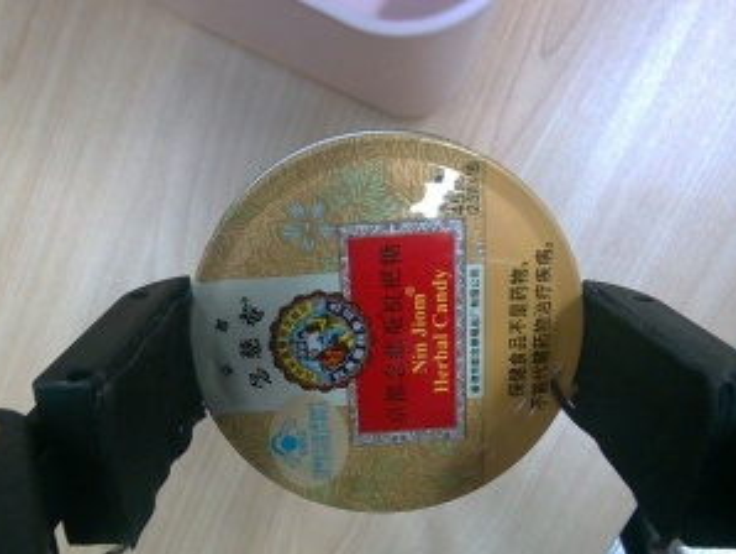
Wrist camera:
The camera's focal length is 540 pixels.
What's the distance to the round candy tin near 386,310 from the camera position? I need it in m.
around 0.089m

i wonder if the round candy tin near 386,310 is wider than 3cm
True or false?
true

